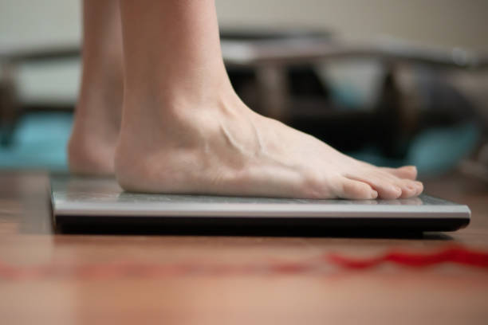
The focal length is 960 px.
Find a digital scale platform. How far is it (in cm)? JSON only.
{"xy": [239, 210], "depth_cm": 70.3}
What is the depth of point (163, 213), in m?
0.695
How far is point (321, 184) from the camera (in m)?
0.764
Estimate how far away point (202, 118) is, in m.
0.784
